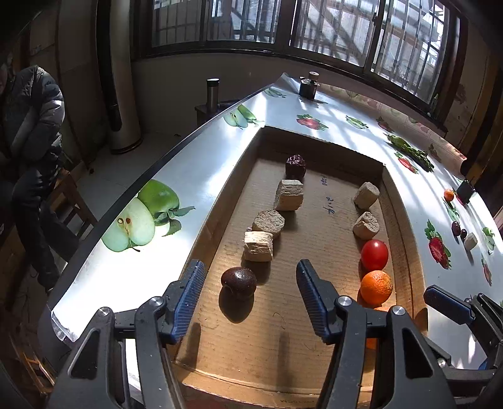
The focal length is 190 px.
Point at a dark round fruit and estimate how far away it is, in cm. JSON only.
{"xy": [240, 280], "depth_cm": 12.9}
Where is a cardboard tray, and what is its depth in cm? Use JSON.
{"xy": [257, 351], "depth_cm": 11.3}
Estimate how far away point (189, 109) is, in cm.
141.1
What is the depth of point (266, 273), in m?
0.15
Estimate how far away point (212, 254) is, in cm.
15.7
